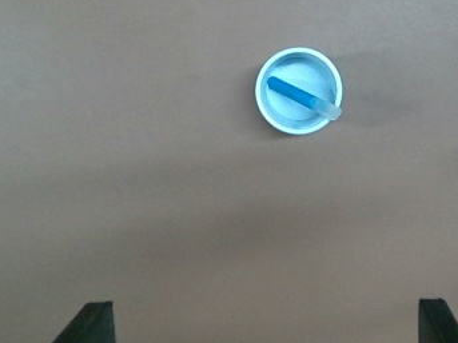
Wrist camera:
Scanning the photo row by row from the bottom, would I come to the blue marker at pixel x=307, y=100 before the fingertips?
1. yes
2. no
2. no
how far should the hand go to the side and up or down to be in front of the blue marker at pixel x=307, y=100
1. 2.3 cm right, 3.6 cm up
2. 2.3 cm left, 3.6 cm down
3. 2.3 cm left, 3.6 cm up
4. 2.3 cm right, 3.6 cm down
1. 2.3 cm right, 3.6 cm up
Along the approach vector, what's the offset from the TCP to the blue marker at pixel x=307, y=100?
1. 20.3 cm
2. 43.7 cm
2. 43.7 cm
